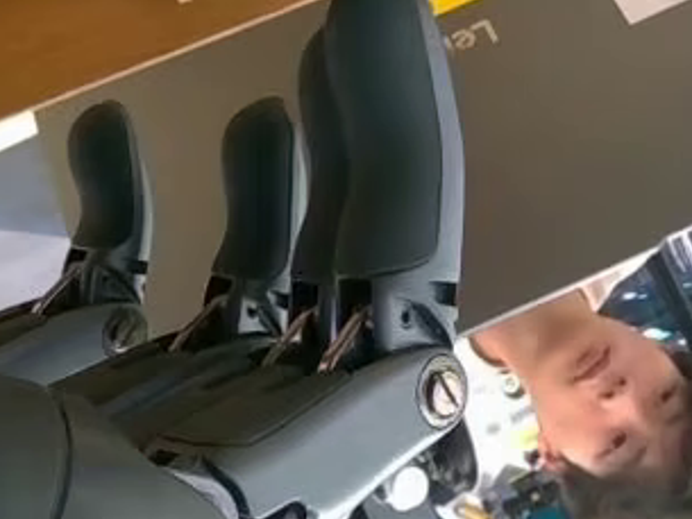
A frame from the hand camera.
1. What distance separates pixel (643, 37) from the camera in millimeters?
405 mm.
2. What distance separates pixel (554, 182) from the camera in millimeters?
393 mm.
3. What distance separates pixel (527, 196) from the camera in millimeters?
394 mm.
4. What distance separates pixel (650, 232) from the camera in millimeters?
381 mm.
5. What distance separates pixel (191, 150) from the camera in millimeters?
439 mm.
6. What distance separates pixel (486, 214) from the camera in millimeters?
395 mm.
